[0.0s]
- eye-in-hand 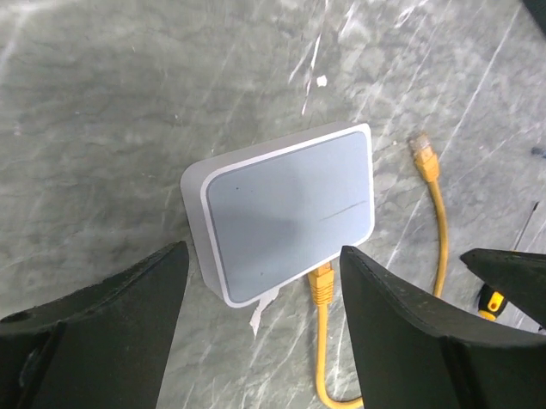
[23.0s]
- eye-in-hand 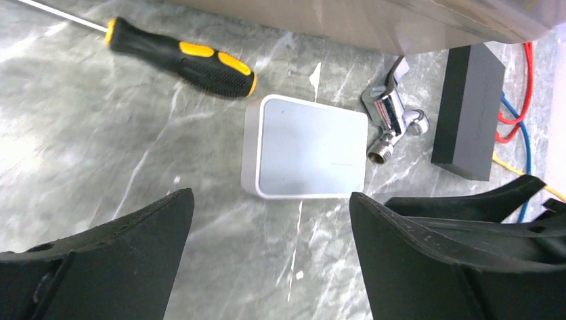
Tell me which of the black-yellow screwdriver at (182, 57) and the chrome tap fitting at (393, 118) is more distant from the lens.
Of the black-yellow screwdriver at (182, 57) and the chrome tap fitting at (393, 118), the more distant from the viewpoint is the chrome tap fitting.
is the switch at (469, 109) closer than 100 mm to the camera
no
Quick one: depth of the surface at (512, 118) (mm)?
The surface at (512, 118) appears at a camera distance of 474 mm.
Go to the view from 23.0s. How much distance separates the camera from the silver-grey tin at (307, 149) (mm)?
The silver-grey tin at (307, 149) appears at a camera distance of 211 mm.
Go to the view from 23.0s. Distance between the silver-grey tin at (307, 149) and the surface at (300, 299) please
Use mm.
Measured point to point, the silver-grey tin at (307, 149) and the surface at (300, 299) are 126 mm apart.
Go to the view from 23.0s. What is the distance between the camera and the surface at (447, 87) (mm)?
From where the picture was taken, the surface at (447, 87) is about 347 mm away.
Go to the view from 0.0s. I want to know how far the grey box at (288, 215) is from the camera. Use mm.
Measured from the camera, the grey box at (288, 215) is 181 mm away.
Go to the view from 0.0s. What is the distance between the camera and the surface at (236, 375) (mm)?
The camera's distance to the surface at (236, 375) comes out to 222 mm.
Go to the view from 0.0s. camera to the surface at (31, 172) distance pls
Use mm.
The surface at (31, 172) sits 135 mm from the camera.
